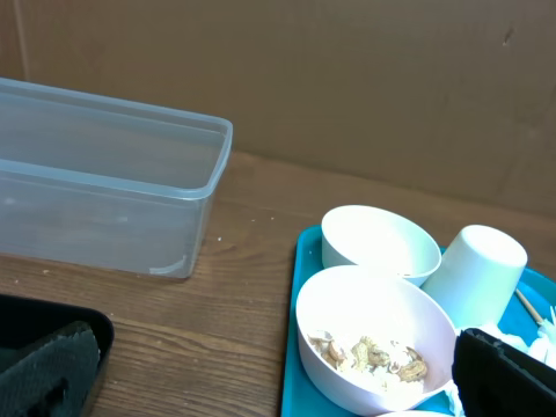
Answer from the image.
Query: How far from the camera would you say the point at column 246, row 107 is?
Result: 22.5 in
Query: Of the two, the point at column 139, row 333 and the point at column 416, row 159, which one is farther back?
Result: the point at column 416, row 159
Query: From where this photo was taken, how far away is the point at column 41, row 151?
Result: 17.9 in
